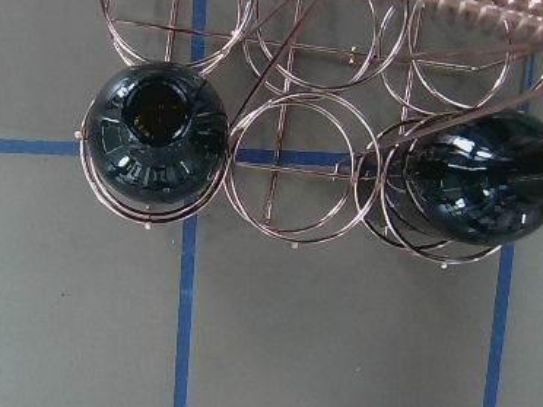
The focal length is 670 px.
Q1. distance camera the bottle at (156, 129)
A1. Approximately 0.241 metres.

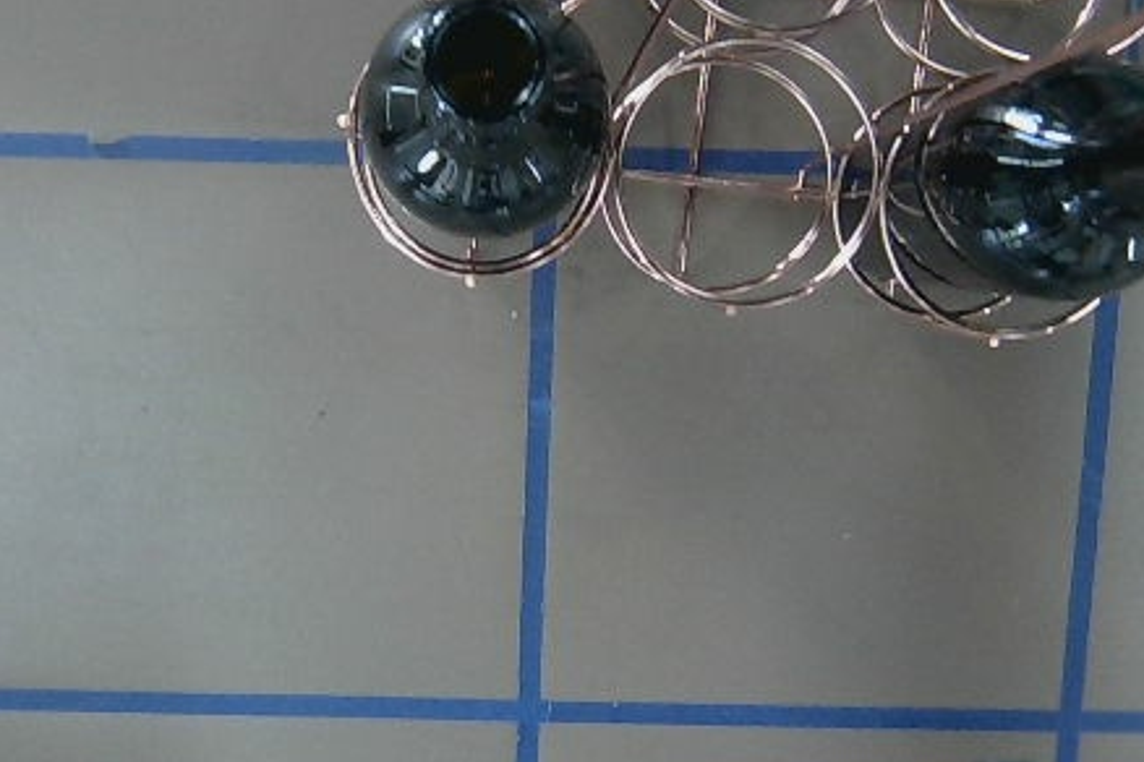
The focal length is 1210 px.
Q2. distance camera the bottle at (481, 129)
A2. Approximately 0.251 metres.

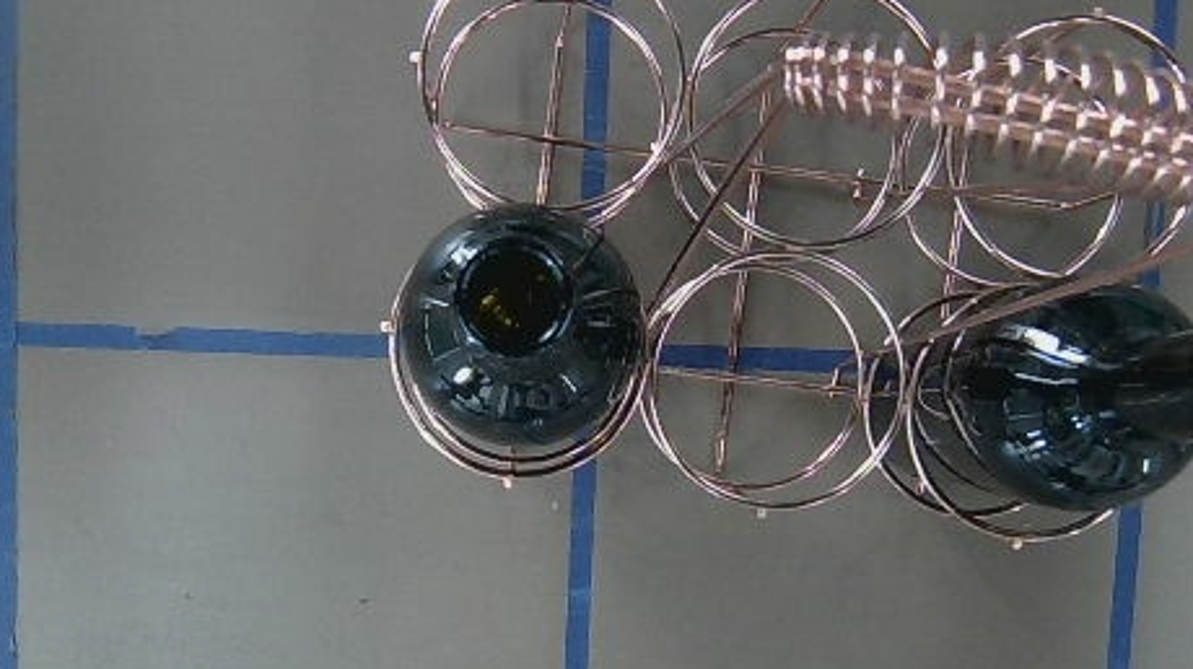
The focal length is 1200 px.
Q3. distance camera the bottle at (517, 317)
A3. Approximately 0.254 metres.

